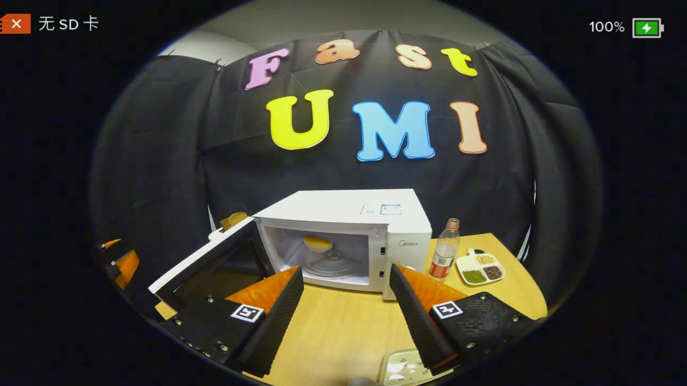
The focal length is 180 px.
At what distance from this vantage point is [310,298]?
0.37 m

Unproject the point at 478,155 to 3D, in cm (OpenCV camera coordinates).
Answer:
(63.9, -20.8, 61.8)

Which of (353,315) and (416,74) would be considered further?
(416,74)

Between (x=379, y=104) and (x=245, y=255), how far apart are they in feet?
2.60

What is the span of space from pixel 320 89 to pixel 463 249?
0.98 meters

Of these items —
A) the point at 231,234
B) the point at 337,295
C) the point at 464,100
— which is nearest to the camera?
the point at 231,234

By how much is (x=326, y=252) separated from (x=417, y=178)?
51.2 centimetres

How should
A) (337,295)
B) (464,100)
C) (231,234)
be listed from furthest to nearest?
(464,100)
(337,295)
(231,234)

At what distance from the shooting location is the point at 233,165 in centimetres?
79.1

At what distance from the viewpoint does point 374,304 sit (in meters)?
0.34

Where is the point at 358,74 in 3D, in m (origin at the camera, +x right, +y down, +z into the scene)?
(0.071, -0.638, 0.634)

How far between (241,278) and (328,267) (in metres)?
0.24

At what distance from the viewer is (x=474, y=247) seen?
483 millimetres

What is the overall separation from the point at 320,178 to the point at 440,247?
58.0 cm

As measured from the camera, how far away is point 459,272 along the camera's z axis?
390 mm

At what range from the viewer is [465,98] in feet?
1.86

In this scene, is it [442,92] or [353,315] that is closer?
[353,315]

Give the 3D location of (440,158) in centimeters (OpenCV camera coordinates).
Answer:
(43.1, -17.8, 66.7)

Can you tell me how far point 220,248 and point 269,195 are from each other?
596 mm

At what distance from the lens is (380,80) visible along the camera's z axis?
2.063 feet

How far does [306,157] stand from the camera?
75.5cm

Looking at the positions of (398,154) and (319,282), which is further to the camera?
(398,154)

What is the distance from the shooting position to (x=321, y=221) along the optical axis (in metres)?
0.34
